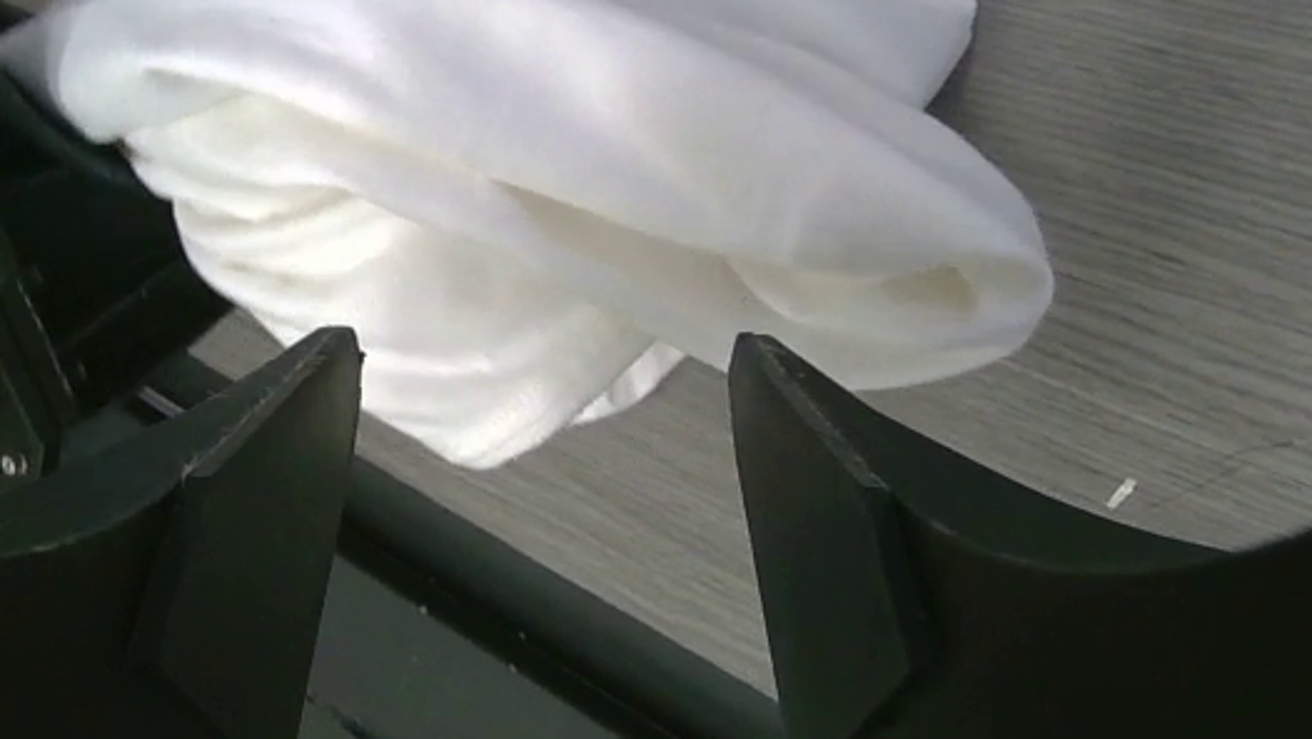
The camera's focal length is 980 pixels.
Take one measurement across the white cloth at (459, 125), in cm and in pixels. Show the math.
Real span: about 18.7 cm
Edge pixels: (151, 186), (968, 27)
Apparent span = sqrt((968 - 151)^2 + (186 - 27)^2) = 832 px
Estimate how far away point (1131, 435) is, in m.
0.221
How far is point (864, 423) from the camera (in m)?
0.104
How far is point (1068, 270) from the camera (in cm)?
22.5
